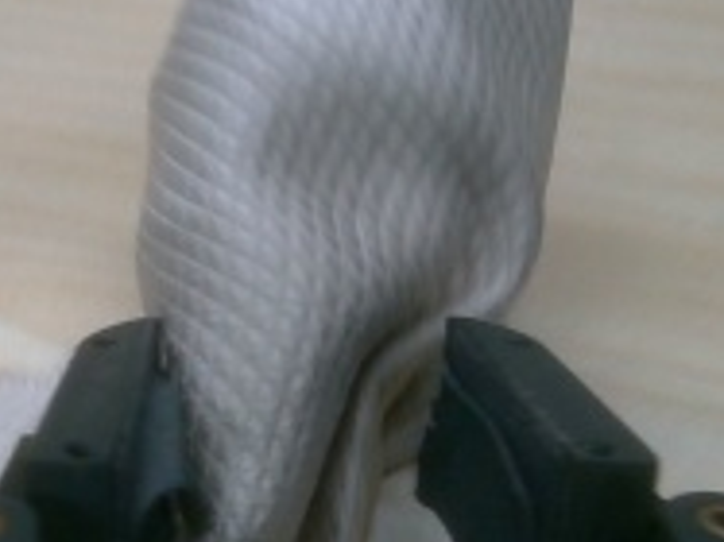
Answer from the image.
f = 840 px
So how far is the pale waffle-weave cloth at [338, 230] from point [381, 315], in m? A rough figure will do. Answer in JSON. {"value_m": 0.01}
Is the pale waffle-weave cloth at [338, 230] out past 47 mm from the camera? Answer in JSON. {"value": true}
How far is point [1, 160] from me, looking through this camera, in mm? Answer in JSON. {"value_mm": 167}
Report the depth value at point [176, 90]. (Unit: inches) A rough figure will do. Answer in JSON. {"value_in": 4}
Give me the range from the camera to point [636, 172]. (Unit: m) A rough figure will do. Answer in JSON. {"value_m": 0.17}
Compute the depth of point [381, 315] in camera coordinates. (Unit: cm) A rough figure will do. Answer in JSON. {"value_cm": 9}
